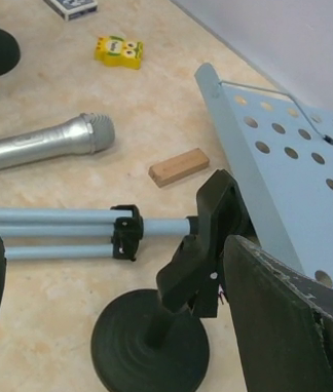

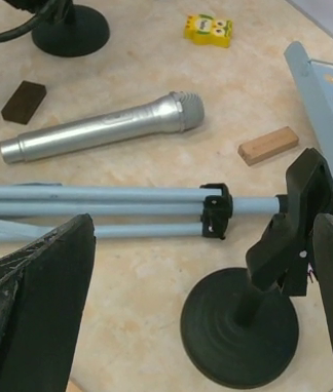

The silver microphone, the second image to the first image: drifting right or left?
left

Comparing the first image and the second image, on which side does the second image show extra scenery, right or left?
left

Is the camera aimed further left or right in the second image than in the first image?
left

